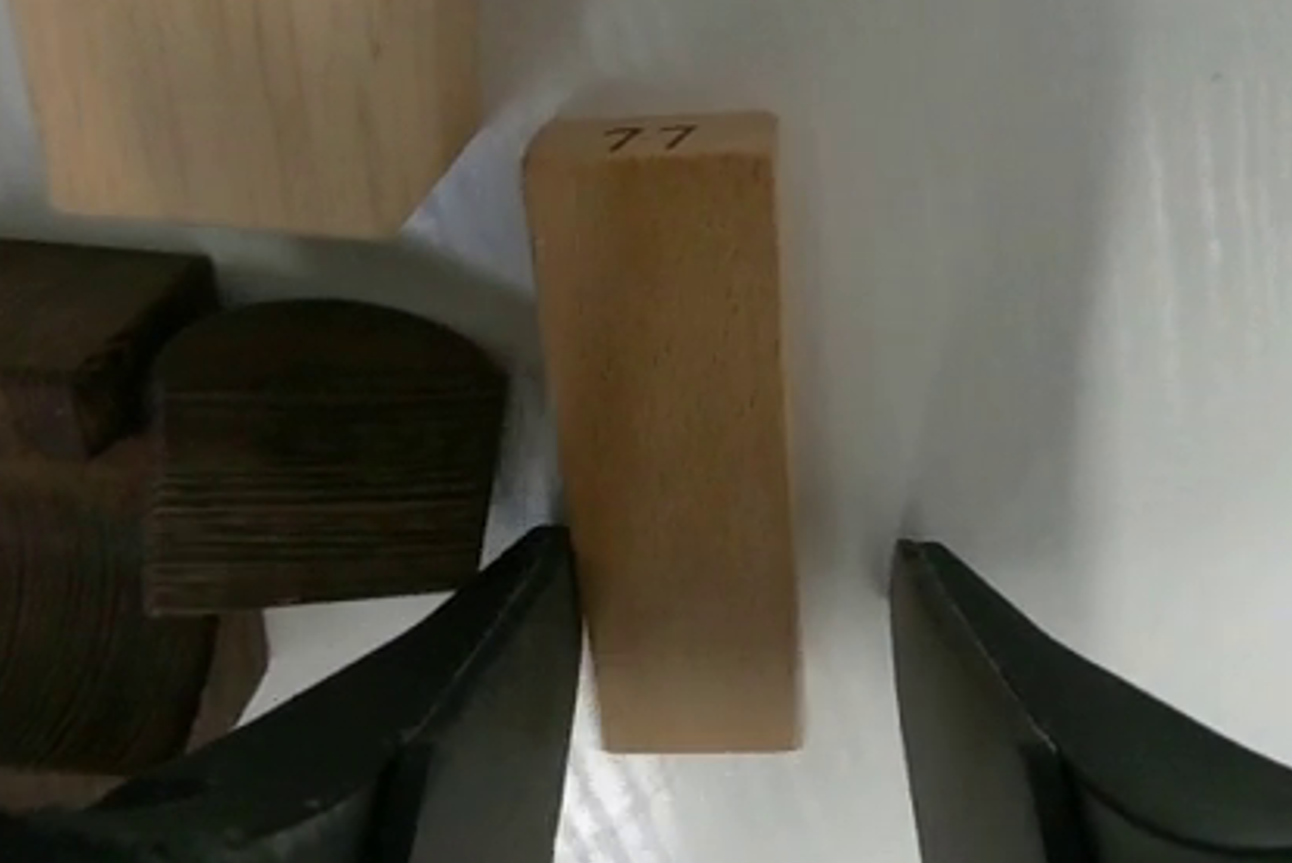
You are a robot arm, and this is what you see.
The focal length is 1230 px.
To stop the long tan block seen at 652,207 from being pushed sideways into the dark brown block seen at 328,431, which side of the long tan block seen at 652,207 should a stopper go on, left or right, as the camera sees it?
(1) left
(2) right
(1) left
If this picture were rotated 180 degrees, would the dark brown block seen at 328,431 end up to the left or right of the long tan block seen at 652,207?
(1) left
(2) right
(2) right
